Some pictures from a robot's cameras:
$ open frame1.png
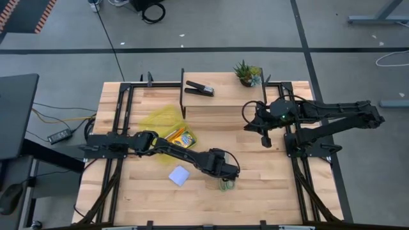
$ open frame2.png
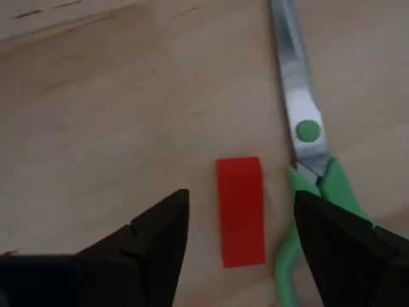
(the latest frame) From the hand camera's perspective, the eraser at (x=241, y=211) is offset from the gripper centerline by 12 millimetres down.
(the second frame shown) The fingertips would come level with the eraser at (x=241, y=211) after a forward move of 14 millimetres.
